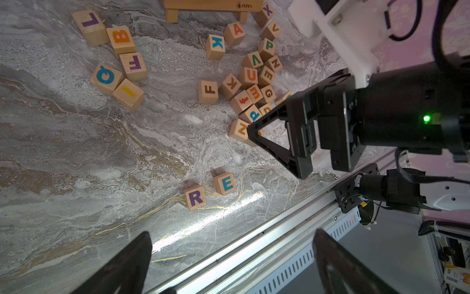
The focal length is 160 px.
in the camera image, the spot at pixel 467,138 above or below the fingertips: Above.
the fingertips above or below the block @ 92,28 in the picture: Below.
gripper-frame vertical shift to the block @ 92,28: Up: 12.1 centimetres.
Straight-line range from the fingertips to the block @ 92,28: 31.7 centimetres.
